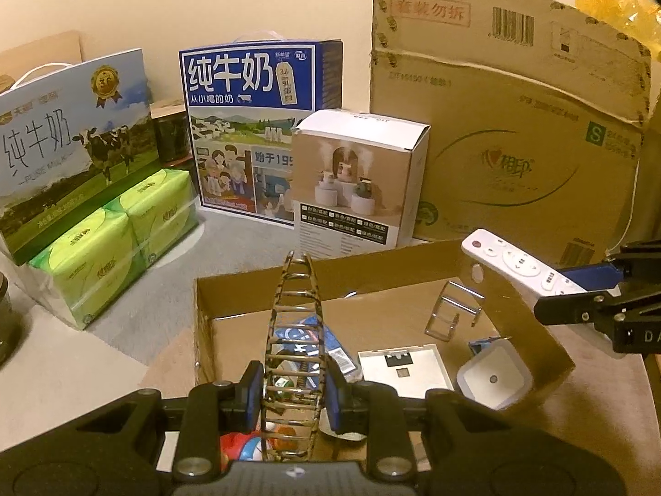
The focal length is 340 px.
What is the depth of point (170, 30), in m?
0.97
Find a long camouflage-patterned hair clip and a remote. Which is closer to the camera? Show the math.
Long camouflage-patterned hair clip: pixel (294, 315), depth ≈ 14.1 cm
Remote: pixel (510, 263), depth ≈ 19.6 cm
Comparison: 14.1 < 19.6
Answer: long camouflage-patterned hair clip
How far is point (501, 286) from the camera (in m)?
0.34
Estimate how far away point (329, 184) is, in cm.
36.1
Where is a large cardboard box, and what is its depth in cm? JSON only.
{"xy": [523, 152], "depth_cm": 34.1}
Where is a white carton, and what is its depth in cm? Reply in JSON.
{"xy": [359, 177], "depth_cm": 33.8}
